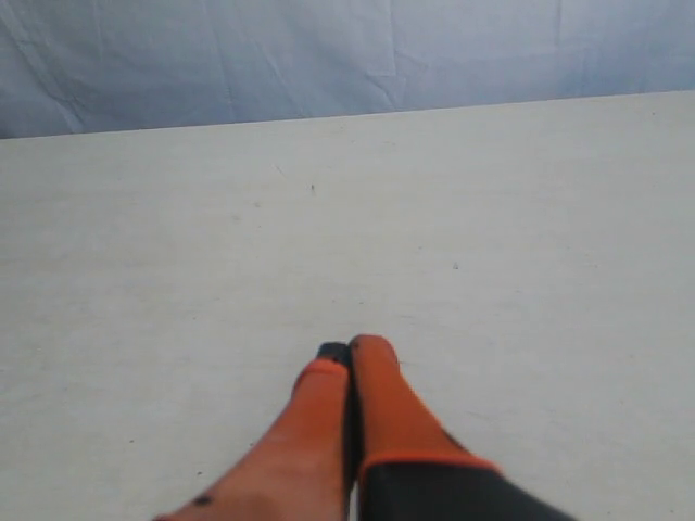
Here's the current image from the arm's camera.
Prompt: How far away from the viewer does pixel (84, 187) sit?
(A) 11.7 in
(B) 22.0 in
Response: (B)

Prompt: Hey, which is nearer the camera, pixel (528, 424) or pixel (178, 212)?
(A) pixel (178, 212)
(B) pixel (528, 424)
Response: (B)

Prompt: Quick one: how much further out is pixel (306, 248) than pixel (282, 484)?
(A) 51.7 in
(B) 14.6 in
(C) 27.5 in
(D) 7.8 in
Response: (B)

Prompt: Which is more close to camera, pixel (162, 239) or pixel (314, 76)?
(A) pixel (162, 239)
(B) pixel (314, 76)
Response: (A)

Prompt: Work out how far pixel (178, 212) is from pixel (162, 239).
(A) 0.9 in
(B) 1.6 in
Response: (B)

